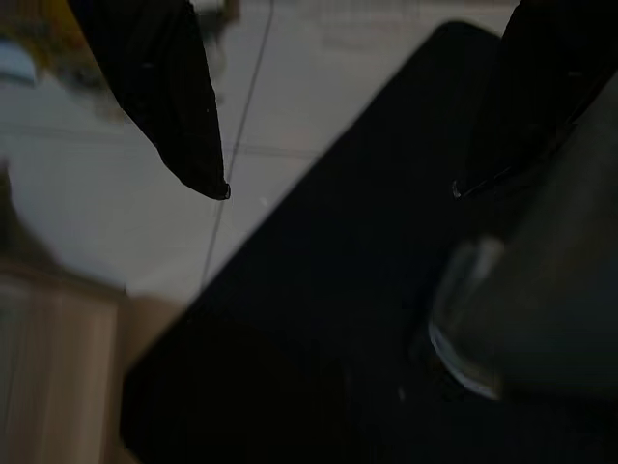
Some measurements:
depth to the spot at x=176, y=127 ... 3.0 in
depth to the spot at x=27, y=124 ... 32.0 in
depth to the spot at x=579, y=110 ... 2.7 in
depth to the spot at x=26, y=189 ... 31.2 in
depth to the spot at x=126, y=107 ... 2.9 in
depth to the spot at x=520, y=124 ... 3.3 in
